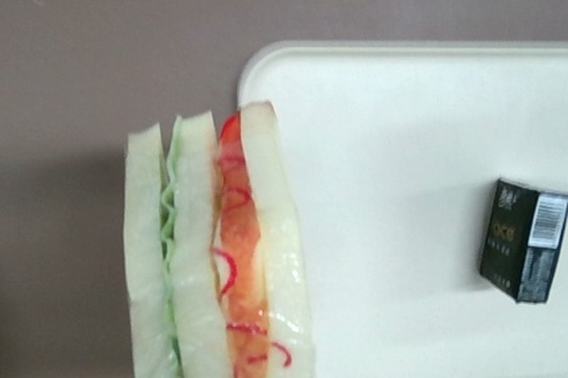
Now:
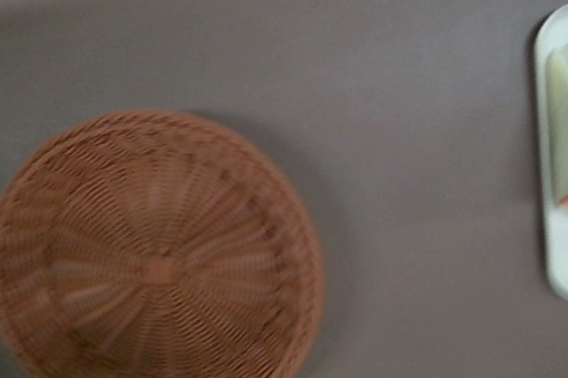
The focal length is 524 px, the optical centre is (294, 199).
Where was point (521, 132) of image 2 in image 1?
hidden
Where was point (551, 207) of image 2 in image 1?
hidden
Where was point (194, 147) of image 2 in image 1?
out of view
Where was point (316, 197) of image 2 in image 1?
out of view
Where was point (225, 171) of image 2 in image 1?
out of view
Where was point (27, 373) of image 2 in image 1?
out of view
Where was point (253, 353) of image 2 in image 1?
out of view
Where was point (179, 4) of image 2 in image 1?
out of view
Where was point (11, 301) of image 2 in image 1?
out of view
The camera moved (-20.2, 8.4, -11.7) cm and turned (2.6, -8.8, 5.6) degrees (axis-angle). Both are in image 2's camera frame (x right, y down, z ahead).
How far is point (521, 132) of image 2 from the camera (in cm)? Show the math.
Match in image 1: hidden, so can't triangulate
Depth by eye ≈ 47.6 cm
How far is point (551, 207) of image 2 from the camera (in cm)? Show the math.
Match in image 1: hidden, so can't triangulate
Depth by eye ≈ 48.2 cm
